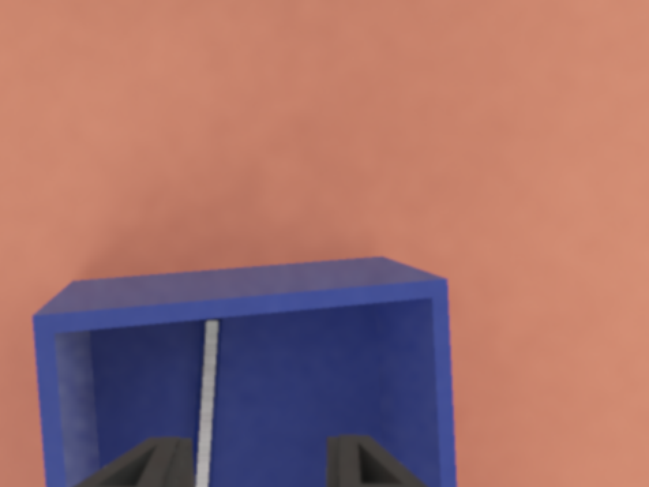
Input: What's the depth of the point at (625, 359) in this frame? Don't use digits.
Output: Nineteen centimetres.
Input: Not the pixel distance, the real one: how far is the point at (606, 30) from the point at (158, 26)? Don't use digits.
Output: Twelve centimetres.
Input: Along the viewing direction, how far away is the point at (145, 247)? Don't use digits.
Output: Sixteen centimetres.
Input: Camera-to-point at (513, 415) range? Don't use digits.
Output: Nineteen centimetres.
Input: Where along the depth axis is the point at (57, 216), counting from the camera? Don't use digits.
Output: Sixteen centimetres.
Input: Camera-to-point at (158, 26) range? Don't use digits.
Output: Sixteen centimetres.
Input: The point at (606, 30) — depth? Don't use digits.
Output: Eighteen centimetres.
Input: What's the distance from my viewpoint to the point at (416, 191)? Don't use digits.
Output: Eighteen centimetres.
